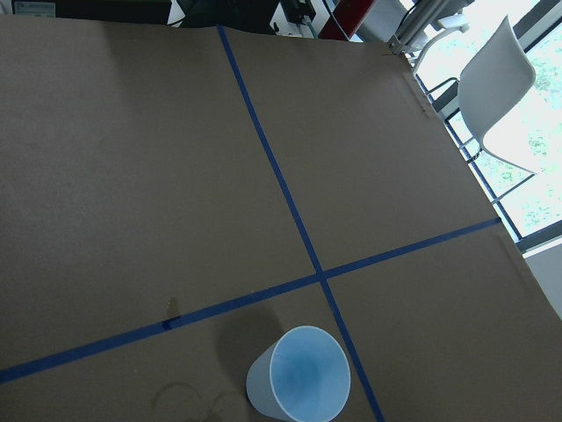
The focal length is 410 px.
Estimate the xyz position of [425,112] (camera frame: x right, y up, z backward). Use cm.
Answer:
(26.7, 17.9, -75.1)

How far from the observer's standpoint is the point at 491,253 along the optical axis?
2.122 feet

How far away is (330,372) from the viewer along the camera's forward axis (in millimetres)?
372

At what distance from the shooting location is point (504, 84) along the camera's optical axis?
4.492ft

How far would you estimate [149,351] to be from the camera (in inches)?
14.54

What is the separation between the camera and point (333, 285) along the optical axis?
48.9 centimetres

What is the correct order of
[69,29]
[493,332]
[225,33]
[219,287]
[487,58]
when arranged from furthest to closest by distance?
[487,58], [225,33], [493,332], [69,29], [219,287]

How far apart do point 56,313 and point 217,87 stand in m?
0.34

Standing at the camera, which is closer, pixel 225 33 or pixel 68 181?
pixel 68 181

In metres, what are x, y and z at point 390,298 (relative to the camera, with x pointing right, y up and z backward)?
(0.139, -0.114, -0.517)

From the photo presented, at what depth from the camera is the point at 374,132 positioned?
0.66 metres

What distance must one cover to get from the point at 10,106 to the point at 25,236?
0.15 meters

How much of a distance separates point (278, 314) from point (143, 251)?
0.515 feet

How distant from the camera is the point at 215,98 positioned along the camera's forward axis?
54.3cm

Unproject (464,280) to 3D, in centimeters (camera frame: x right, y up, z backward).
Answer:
(26.9, -10.3, -59.2)

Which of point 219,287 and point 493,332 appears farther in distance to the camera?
point 493,332

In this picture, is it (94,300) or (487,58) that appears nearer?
(94,300)

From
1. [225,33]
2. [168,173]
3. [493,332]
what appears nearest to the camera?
[168,173]

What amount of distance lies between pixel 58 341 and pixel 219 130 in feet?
0.98

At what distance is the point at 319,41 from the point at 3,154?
20.47 inches

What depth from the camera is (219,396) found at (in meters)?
0.38

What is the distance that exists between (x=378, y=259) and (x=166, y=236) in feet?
0.91

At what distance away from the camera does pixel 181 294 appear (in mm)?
405
